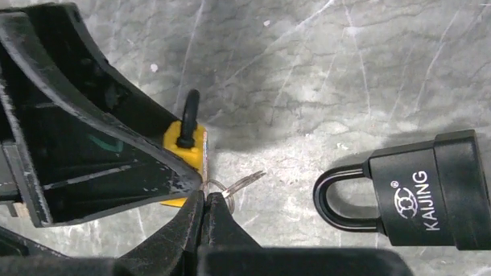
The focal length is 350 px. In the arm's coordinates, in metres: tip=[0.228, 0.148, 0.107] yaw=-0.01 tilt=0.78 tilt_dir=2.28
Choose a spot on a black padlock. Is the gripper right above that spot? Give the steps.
Black padlock: at (427, 178)
Where the gripper would land: (295, 144)
Gap right in the image ≈ 0.077 m
Gap up in the image ≈ 0.002 m
Image right, in the arm's axes = (cos(yaw), sin(yaw)) = (cos(-0.01), sin(-0.01)) = (1.000, -0.010)
Image up, in the arm's axes = (-sin(yaw), cos(yaw)) = (0.010, 1.000)
Move = gap right · image right + gap up · image up = 0.077 · (1.000, -0.010) + 0.002 · (0.010, 1.000) = (0.077, 0.001) m
Goal = tip + move = (0.228, 0.148) + (0.077, 0.001) = (0.305, 0.149) m
Length of the move = √(0.077² + 0.001²) = 0.077 m
Lined up (within 0.02 m)? 0.077 ≥ 0.02, so no
